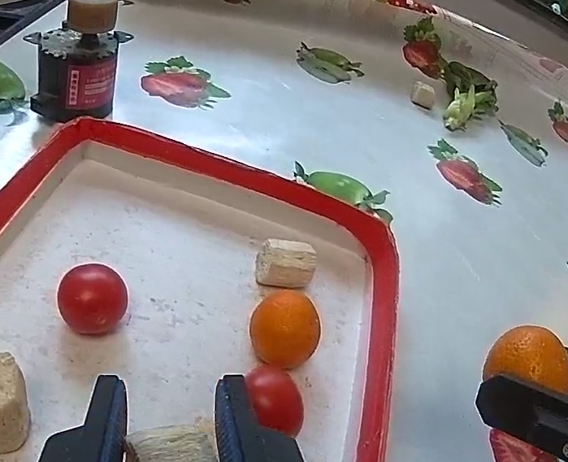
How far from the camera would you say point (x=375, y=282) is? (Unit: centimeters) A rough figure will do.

Around 29 cm.

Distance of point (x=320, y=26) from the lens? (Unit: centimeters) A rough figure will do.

Around 60 cm.

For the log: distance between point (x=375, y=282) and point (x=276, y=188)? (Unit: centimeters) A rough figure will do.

Around 8 cm.

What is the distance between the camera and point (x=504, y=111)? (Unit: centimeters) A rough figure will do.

Around 63 cm.

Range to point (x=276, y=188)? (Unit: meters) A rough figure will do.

Around 0.30 m.

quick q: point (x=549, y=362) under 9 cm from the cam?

Nope.

